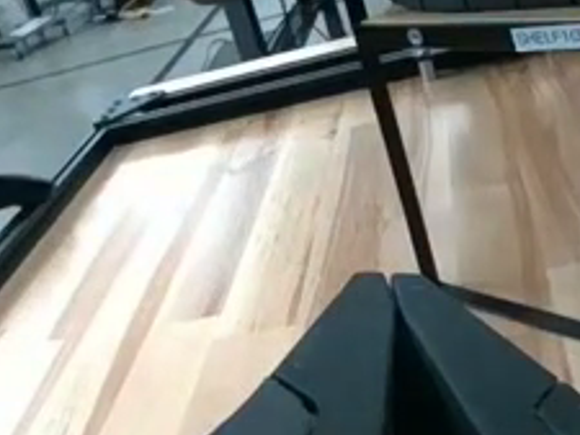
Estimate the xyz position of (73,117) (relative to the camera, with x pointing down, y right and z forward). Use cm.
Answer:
(-51.8, -110.2, 429.7)

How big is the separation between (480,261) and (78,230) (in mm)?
340

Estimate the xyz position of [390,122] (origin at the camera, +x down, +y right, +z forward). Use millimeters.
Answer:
(-47, 49, 404)

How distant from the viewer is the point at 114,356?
1.576 ft

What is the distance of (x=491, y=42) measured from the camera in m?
0.32

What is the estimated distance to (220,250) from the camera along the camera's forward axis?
1.818 ft

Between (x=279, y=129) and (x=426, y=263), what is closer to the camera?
(x=426, y=263)

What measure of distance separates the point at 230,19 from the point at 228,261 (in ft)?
4.63

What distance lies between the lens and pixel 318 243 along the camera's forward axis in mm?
525

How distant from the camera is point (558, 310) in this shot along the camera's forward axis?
1.291 ft

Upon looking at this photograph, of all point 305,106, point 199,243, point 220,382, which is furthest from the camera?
point 305,106

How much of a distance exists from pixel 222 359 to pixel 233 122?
373 mm

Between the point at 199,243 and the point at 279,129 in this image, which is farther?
the point at 279,129

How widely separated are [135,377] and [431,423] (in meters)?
0.39

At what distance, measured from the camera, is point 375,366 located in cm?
7.8

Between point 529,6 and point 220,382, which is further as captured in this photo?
point 220,382

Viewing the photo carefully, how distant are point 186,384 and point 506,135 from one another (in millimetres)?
289

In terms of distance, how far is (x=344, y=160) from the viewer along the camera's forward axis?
624 mm

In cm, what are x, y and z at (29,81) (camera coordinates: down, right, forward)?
(-84.2, -159.1, 514.8)

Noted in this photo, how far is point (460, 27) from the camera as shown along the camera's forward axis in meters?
0.33

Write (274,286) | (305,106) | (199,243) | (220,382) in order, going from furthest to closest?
1. (305,106)
2. (199,243)
3. (274,286)
4. (220,382)

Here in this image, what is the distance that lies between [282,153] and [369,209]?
154mm

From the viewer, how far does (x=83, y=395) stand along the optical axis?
45.6cm
